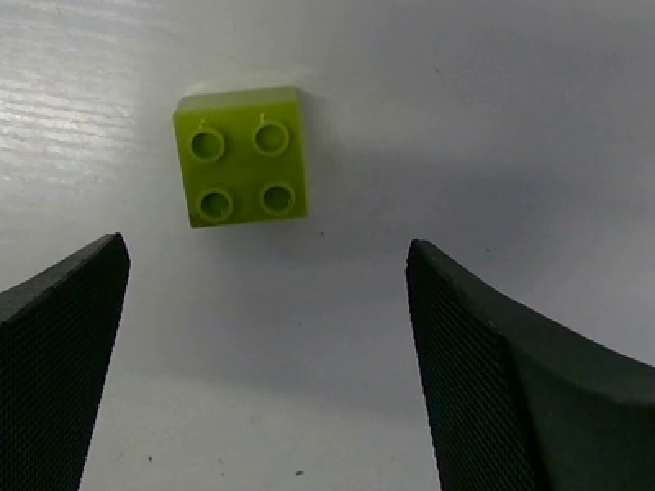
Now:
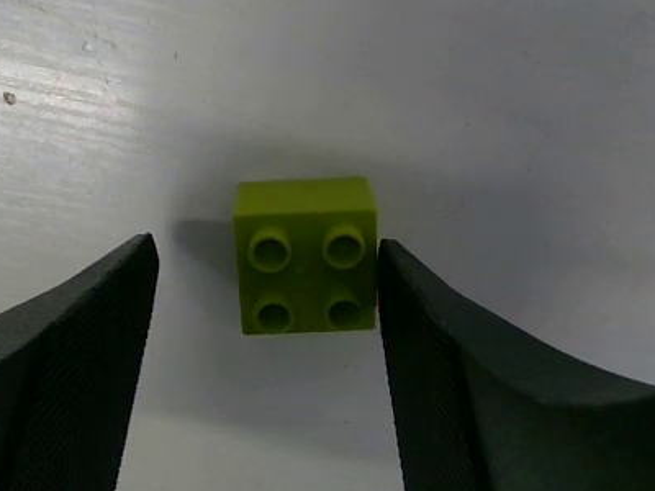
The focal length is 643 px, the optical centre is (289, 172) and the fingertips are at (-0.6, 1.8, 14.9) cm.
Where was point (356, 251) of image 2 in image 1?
[281, 139]
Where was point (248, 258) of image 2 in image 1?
[188, 150]
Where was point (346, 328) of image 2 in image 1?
[280, 212]
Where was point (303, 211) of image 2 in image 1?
[233, 107]
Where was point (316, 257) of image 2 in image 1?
[247, 146]
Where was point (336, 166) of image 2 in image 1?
[269, 76]
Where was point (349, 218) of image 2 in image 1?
[274, 111]
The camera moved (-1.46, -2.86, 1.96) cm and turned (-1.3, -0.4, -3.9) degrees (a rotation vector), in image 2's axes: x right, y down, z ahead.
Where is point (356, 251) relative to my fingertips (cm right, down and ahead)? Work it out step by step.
In image 1: (281, 139)
Lens distortion: small
Corrected for the turn = (281, 139) rotated by (1.3, 0.4, 3.9) degrees = (288, 124)
Disparity in y = 124 - 251 = -127 px
Pixels from centre = 124 - 172 = -48 px
Depth = (focal length * move down - pixels from centre * move ahead) / disparity = (643 * (-2.86) - (-48) * 1.96) / (-127) = (-1838.98 - (-94.08)) / (-127) = -1744.9 / (-127) = 13.7 cm
Right of the camera = (x - centre x) * depth / focal length = (356 - 289) * 13.7 / 643 = 1.4 cm
Down from the camera = (y - centre y) * depth / focal length = (251 - 172) * 13.7 / 643 = 1.7 cm
Offset = (right, down, depth) - fingertips = (1.4, 1.7, 13.7) - (-0.6, 1.8, 14.9) = (2.0, -0.1, -1.2) cm
Would closing now pinch that exact spot? maybe
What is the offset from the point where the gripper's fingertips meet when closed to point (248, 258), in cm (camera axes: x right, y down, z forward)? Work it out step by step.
In image 1: (188, 150)
Lens distortion: small
Corrected for the turn = (188, 150) rotated by (1.3, 0.4, 3.9) degrees = (195, 129)
Disparity in y = 129 - 258 = -129 px
Pixels from centre = 129 - 172 = -43 px
Depth = (focal length * move down - pixels from centre * move ahead) / disparity = (643 * (-2.86) - (-43) * 1.96) / (-129) = (-1838.98 - (-84.28)) / (-129) = -1754.7 / (-129) = 13.6 cm
Right of the camera = (x - centre x) * depth / focal length = (248 - 289) * 13.6 / 643 = -0.9 cm
Down from the camera = (y - centre y) * depth / focal length = (258 - 172) * 13.6 / 643 = 1.8 cm
Offset = (right, down, depth) - fingertips = (-0.9, 1.8, 13.6) - (-0.6, 1.8, 14.9) = (-0.3, 0.0, -1.3) cm
Would closing now pinch that exact spot? yes
